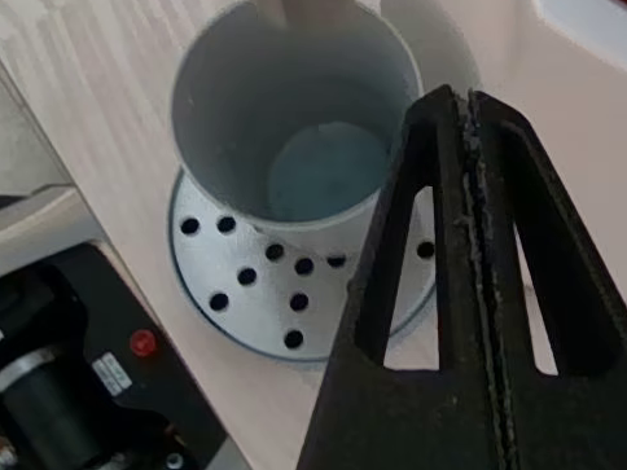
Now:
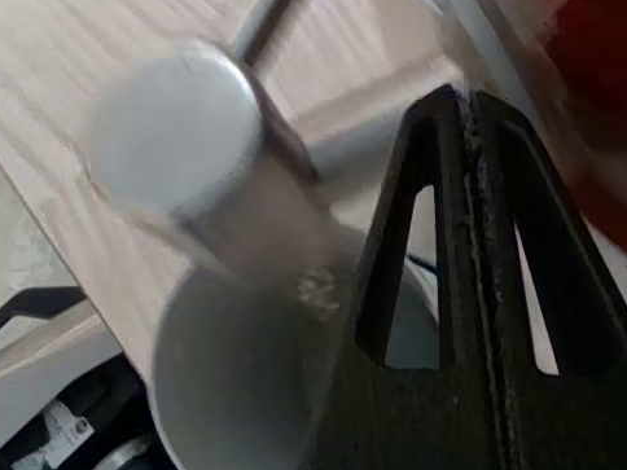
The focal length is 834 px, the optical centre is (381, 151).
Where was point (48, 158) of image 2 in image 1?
[13, 1]
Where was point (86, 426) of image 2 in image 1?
out of view
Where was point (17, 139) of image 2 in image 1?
out of view
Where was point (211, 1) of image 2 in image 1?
out of view
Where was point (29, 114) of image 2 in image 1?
out of view
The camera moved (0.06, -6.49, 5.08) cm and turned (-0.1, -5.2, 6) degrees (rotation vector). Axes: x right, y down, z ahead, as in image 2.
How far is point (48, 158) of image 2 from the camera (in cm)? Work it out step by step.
In image 1: (13, 1)
Lens distortion: small
Without the rotation = (13, 1) rotated by (0.1, 5.2, -6) degrees = (87, 39)
Parallax in y = 39 - 158 = -119 px
Pixels from centre = 39 - 151 = -112 px
Depth = (focal length · move down - pixels from centre · move ahead) / parallax = (834 · (-6.49) - (-112) · 5.08) / (-119) = (-5412.66 - (-568.96)) / (-119) = -4843.7 / (-119) = 40.7 cm
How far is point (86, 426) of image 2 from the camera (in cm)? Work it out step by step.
In image 1: out of view, so can't triangulate
Depth by eye ≈ 93.5 cm
